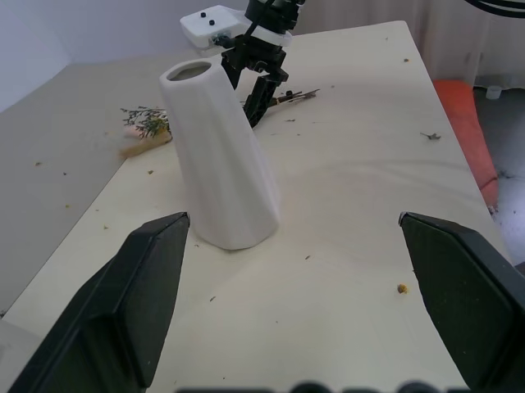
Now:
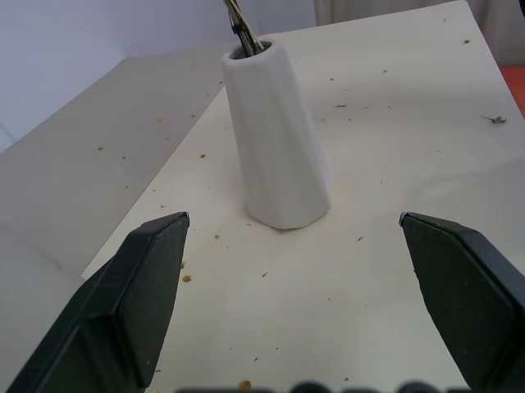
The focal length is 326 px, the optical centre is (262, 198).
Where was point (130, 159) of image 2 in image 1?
[72, 175]
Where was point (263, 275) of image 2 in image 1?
[211, 299]
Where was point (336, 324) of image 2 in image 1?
[284, 348]
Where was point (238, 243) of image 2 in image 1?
[185, 266]
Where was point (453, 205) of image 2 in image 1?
[394, 221]
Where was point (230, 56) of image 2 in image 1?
[168, 77]
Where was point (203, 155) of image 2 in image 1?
[150, 172]
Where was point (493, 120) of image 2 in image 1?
[429, 137]
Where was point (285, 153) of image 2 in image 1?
[228, 174]
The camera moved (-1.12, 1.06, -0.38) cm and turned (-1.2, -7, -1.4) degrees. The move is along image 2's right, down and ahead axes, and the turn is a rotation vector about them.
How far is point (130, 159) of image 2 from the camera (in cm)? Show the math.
Match in image 1: (72, 175)
Lens distortion: small
With the camera's turn undone = (72, 175) rotated by (1.2, 7, 1.4) degrees = (122, 166)
Disparity in x = 122 − 130 = -8 px, too small to triangulate
Estimated depth ≈ 44.5 cm
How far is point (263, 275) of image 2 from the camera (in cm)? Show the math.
Match in image 1: (211, 299)
Lens distortion: small
With the camera's turn undone = (211, 299) rotated by (1.2, 7, 1.4) degrees = (249, 290)
Disparity in y = 290 − 275 = 15 px
Pixels from centre = 290 − 198 = 92 px
Depth = (focal length × move down − pixels from centre × move ahead) ÷ disparity = (326 × 1.06 − 92 × (-0.38)) ÷ 15 = (345.56 − (-34.96)) ÷ 15 = 380.52 ÷ 15 = 25.4 cm
